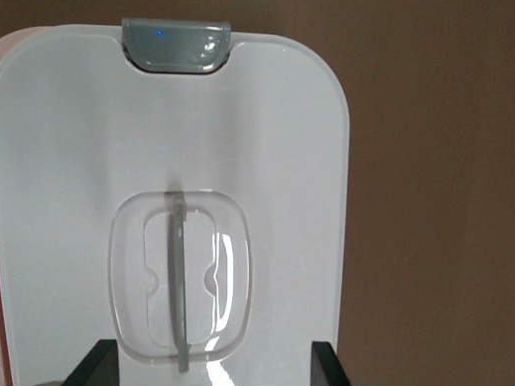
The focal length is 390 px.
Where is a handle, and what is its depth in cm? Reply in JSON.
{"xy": [181, 282], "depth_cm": 26.0}
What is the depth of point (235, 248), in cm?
25.8
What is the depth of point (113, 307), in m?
0.26
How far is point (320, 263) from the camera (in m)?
0.27
